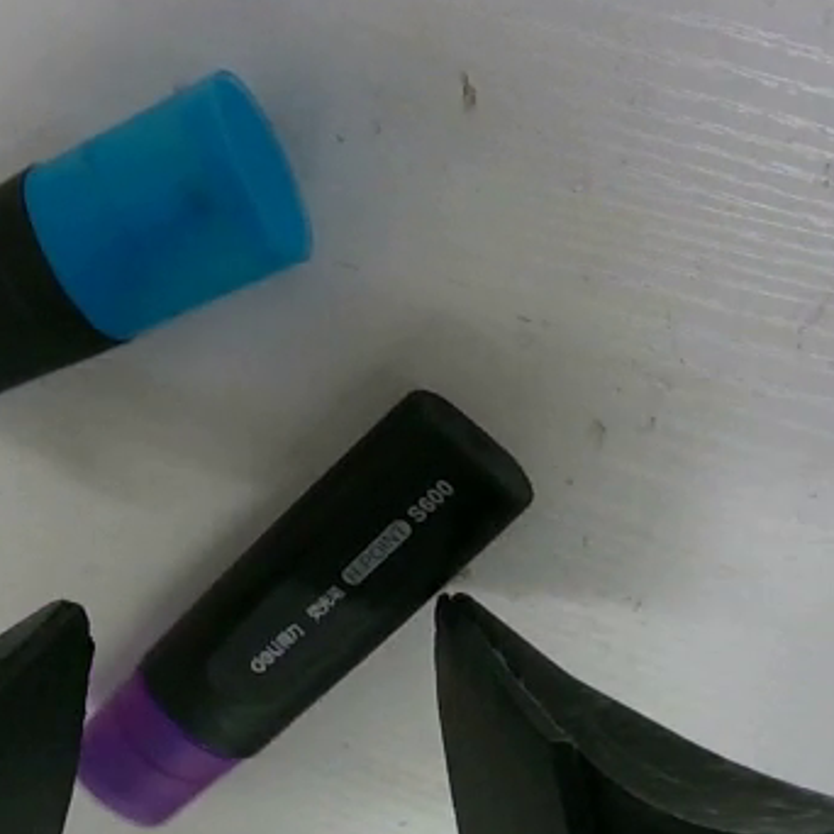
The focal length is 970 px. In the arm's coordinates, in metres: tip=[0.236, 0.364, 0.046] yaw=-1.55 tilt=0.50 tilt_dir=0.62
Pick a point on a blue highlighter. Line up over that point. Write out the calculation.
Blue highlighter: at (174, 206)
Where the gripper would land: (272, 597)
Offset right in the picture ~ -0.010 m
Offset up in the picture ~ 0.061 m
Picture right, in the arm's axes = (cos(yaw), sin(yaw)) = (cos(-1.55), sin(-1.55)) = (0.021, -1.000)
Picture up, in the arm's axes = (-sin(yaw), cos(yaw)) = (1.000, 0.021)
Move = offset right * picture right + offset up * picture up = -0.010 * (0.021, -1.000) + 0.061 * (1.000, 0.021) = (0.061, 0.011) m
Target = tip + move = (0.236, 0.364) + (0.061, 0.011) = (0.297, 0.375) m
Distance to move = sqrt(0.061**2 + 0.011**2) = 0.062 m
Lined up before the move (within 0.02 m)? 0.062 >= 0.02, so no
